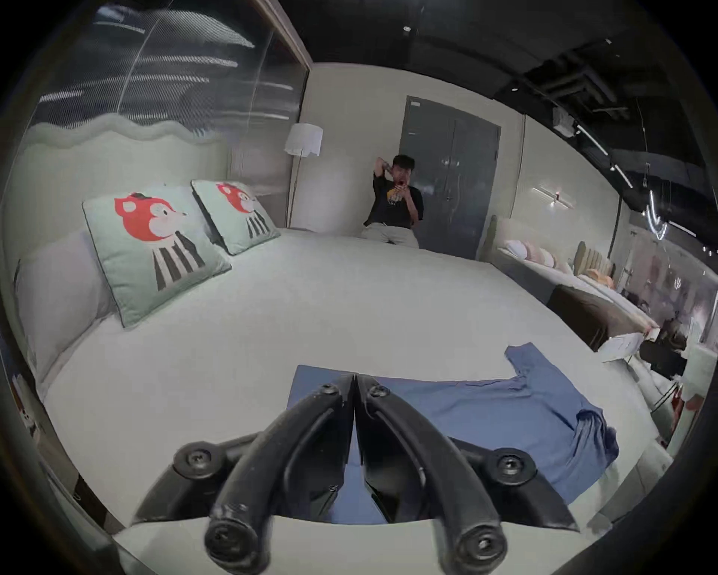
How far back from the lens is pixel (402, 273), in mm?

Its depth is about 874 mm.

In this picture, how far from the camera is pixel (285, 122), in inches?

Around 76.4 in.

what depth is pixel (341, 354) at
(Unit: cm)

It's roughly 39.8 cm from the lens.

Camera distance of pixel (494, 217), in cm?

I'd estimate 262.9 cm.

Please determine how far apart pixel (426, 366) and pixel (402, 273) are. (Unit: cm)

~52.6 cm

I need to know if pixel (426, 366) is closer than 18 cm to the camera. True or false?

false

